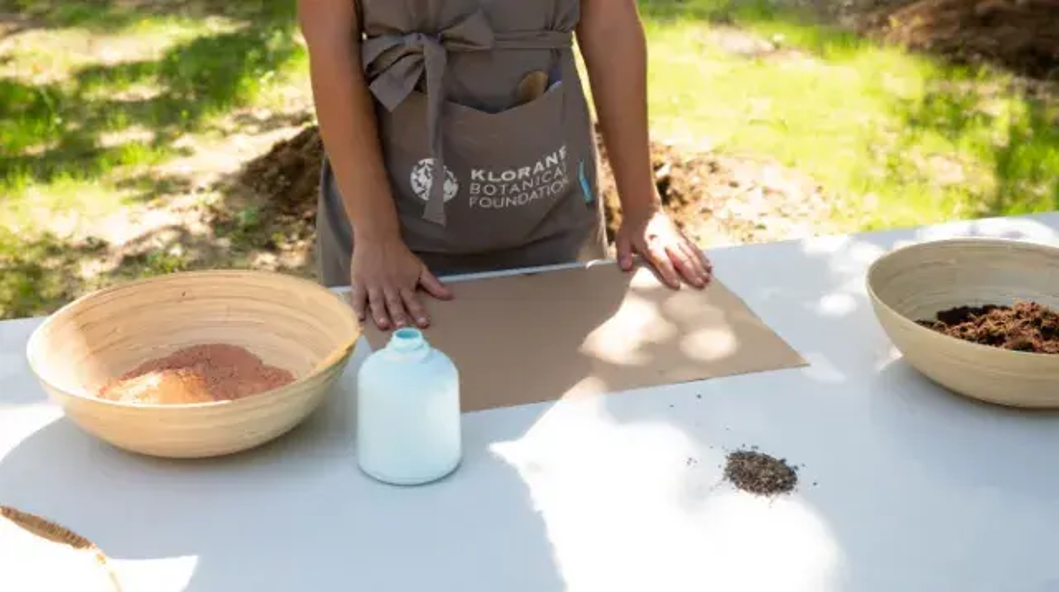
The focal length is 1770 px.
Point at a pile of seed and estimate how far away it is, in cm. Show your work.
Pixel: (760, 473)
Edges: (725, 465), (796, 482)
Apparent span = √((796 − 725)² + (482 − 465)²) = 73 px
True span ≈ 7.6 cm
Depth = focal length × true span / apparent span = 1770 × 7.6 / 73 = 184.3 cm
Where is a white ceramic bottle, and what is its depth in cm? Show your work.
Pixel: (407, 412)
Edges: (407, 329), (409, 483)
Apparent span = √((409 − 407)² + (483 − 329)²) = 154 px
True span ≈ 15.6 cm
Depth = focal length × true span / apparent span = 1770 × 15.6 / 154 = 179.3 cm
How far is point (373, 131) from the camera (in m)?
2.367
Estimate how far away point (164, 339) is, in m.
2.026
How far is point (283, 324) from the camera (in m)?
2.030
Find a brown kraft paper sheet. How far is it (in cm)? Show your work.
Pixel: (591, 336)
Edges: (366, 336), (790, 346)
Apparent span = √((790 − 366)² + (346 − 336)²) = 424 px
True span ≈ 50.8 cm
Depth = focal length × true span / apparent span = 1770 × 50.8 / 424 = 212.1 cm
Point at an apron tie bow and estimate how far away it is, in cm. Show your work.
Pixel: (406, 75)
Edges: (424, 33), (424, 217)
Apparent span = 217 − 33 = 184 px
True span ≈ 24.1 cm
Depth = focal length × true span / apparent span = 1770 × 24.1 / 184 = 231.8 cm
